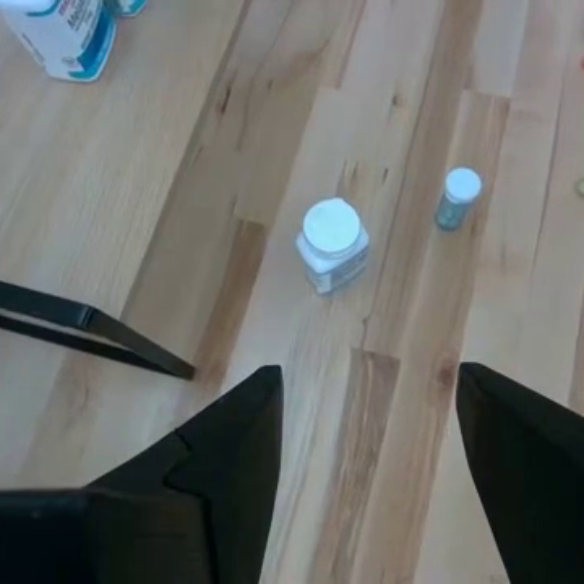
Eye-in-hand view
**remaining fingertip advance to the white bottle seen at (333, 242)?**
About 25.4 cm.

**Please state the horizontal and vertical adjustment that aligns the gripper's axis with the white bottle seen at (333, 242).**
It's 0.3 cm left and 3.2 cm down in the gripper's frame.

